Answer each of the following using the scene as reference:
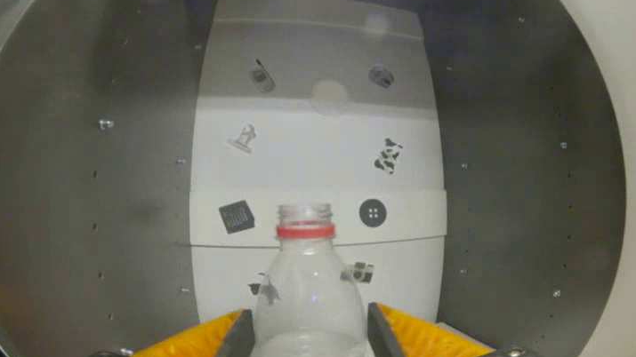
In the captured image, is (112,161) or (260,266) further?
(260,266)

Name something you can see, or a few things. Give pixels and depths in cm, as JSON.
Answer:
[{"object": "bottle", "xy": [311, 341], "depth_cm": 11.2}, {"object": "open cabinet", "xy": [98, 155], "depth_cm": 12.5}]

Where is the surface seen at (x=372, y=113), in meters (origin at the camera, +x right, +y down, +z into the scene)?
(0.080, -0.108, 0.401)

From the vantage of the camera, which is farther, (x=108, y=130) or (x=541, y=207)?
(x=541, y=207)

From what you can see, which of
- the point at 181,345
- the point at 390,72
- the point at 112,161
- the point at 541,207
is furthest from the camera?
the point at 390,72

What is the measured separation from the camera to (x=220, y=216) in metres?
0.34

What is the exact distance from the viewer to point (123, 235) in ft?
0.51

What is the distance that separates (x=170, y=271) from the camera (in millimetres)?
241

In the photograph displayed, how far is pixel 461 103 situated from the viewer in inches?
14.32

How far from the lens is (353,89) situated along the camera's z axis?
0.40 metres

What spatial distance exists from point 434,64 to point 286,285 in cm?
45.7

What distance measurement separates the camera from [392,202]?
0.39 meters

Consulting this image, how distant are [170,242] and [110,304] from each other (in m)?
0.13

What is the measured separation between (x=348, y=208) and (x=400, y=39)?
0.35 m

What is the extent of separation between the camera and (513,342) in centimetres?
22.0

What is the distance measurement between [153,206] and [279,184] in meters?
0.17

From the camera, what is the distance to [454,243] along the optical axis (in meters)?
0.37

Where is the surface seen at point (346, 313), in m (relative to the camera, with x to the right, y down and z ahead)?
(0.014, 0.073, 0.120)
